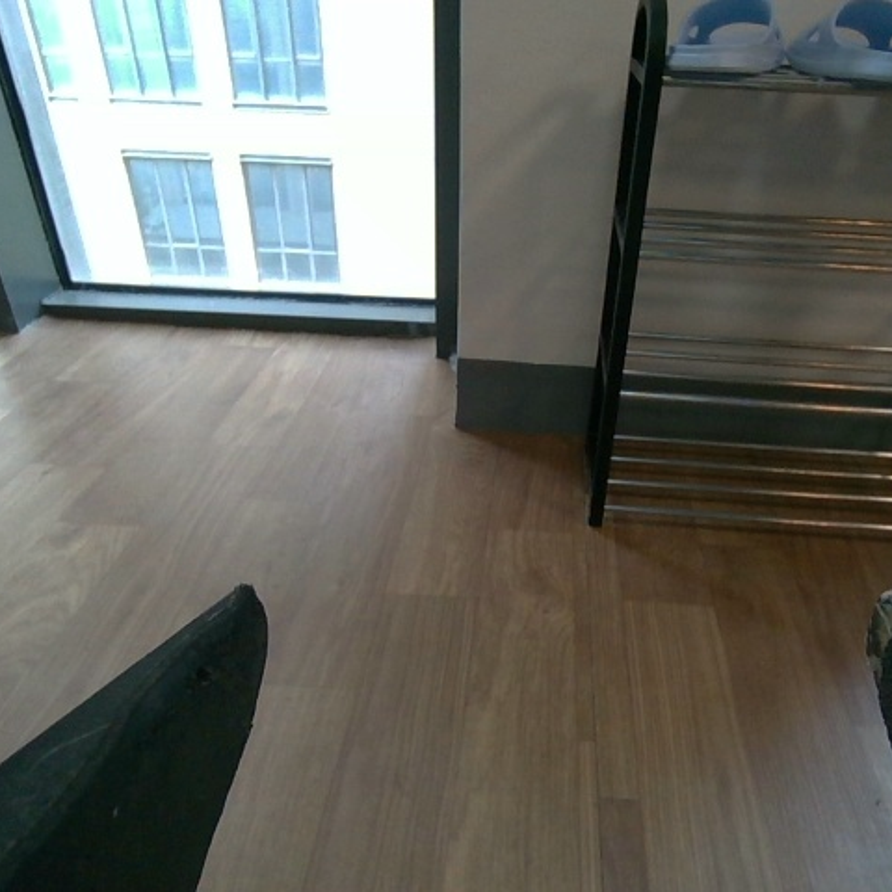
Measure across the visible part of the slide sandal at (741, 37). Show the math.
Actual size ≈ 9.3 cm
Edges: (681, 37), (781, 37)
Apparent size = 781 − 681 = 100 px
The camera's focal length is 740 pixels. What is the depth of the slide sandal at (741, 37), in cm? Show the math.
Distance from the camera = focal length × actual size ÷ apparent size = 740 × 9.3 ÷ 100 = 68.8 cm
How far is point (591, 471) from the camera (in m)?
1.045
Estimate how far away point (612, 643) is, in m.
0.786
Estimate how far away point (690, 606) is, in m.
0.825
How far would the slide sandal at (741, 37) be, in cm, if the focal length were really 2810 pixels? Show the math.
Distance from the camera = focal length × actual size ÷ apparent size = 2810 × 9.3 ÷ 100 = 261.3 cm
